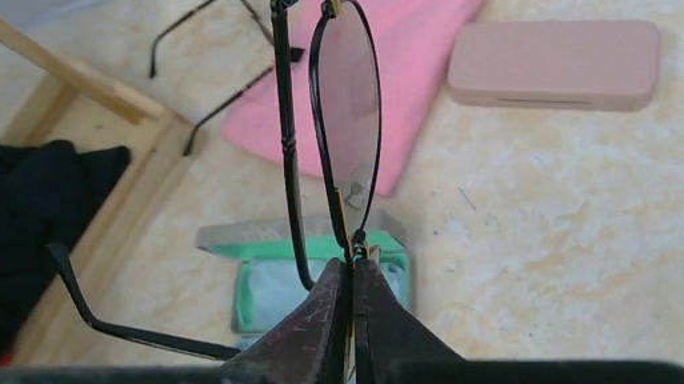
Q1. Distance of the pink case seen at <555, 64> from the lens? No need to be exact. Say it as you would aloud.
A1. Forty-two centimetres

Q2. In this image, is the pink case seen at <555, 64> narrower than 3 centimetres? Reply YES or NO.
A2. NO

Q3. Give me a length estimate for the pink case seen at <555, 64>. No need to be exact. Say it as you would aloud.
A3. Sixteen centimetres

